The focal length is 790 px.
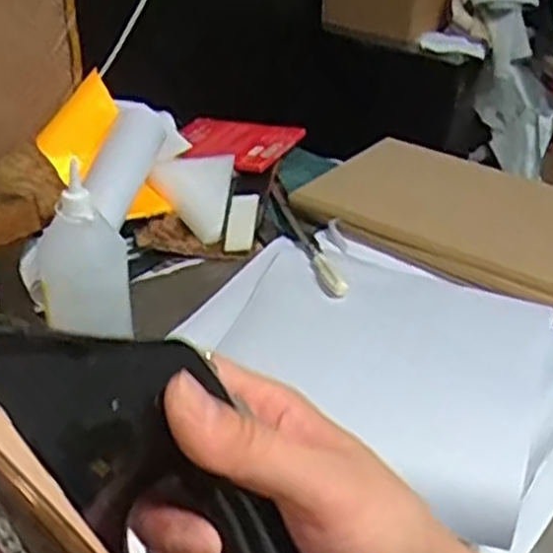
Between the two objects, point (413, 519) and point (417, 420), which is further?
point (417, 420)

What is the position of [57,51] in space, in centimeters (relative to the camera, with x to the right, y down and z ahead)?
(-27.6, -28.4, 101.5)

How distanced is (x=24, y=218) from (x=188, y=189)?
0.647ft

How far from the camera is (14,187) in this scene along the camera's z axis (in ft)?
3.156

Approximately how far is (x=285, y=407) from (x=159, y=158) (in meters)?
0.808

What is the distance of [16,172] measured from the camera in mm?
971

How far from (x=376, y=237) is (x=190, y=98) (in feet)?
2.514

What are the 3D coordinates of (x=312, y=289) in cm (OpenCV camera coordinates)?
(3.7, 1.3, 80.8)

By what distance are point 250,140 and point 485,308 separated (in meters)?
0.484

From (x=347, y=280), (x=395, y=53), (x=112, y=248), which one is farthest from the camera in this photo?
(x=395, y=53)

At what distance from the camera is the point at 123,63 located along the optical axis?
1.580 meters

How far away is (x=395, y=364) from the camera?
2.746 feet

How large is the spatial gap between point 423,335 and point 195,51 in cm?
88.8

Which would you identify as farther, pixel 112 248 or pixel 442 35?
pixel 442 35

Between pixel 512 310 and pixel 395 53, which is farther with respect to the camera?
pixel 395 53

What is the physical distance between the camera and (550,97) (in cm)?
174.9

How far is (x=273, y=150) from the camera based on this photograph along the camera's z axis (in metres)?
1.116

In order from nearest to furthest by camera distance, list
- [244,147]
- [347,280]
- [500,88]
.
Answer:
[347,280]
[244,147]
[500,88]

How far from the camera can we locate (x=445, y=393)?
0.842 meters

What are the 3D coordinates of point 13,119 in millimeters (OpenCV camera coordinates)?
(-334, -199, 1021)

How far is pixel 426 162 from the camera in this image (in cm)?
111.7

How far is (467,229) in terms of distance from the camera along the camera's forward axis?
1208 mm

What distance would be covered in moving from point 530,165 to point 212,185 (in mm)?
979
